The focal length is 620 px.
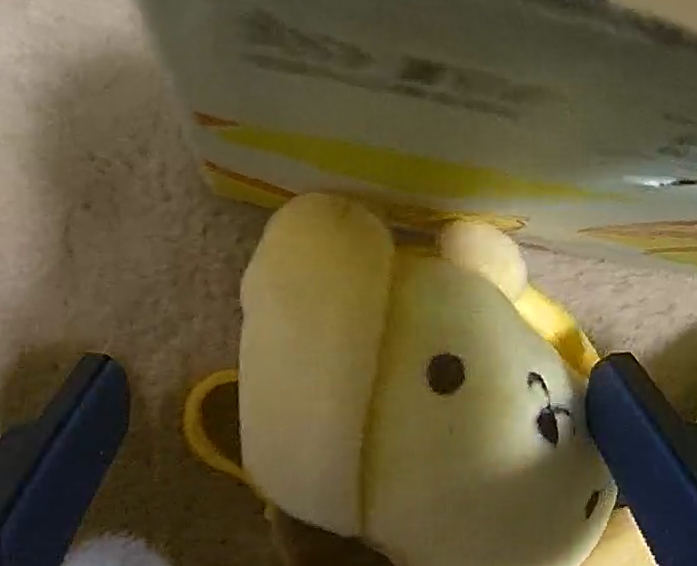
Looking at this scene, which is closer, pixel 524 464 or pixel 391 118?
pixel 391 118

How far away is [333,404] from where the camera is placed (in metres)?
0.097

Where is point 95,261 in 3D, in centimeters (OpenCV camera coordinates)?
(-5.9, -0.4, 13.6)

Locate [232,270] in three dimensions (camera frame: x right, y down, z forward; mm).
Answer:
(-27, -3, 141)

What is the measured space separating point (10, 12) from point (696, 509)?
186mm

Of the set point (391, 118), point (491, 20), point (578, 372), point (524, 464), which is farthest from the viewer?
point (578, 372)

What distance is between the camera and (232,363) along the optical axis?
139mm

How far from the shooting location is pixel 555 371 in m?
0.107

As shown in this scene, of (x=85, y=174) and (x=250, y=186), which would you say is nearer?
(x=250, y=186)

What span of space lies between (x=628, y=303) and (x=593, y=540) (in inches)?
2.79

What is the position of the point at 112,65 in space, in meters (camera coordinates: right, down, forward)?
(-0.060, -0.053, 0.140)

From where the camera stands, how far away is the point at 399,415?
0.098 meters

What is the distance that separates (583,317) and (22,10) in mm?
171

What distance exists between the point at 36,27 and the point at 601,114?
14.7 cm

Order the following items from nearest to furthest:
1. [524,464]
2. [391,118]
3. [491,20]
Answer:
[491,20], [391,118], [524,464]

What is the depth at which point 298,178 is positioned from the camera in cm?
10.0

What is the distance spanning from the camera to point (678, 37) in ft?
0.111

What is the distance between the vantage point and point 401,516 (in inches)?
3.88

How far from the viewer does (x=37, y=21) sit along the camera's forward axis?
138 millimetres

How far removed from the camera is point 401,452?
9.7 centimetres

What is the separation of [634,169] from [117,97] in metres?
0.122

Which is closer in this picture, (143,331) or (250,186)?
(250,186)

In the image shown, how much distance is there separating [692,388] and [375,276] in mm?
111
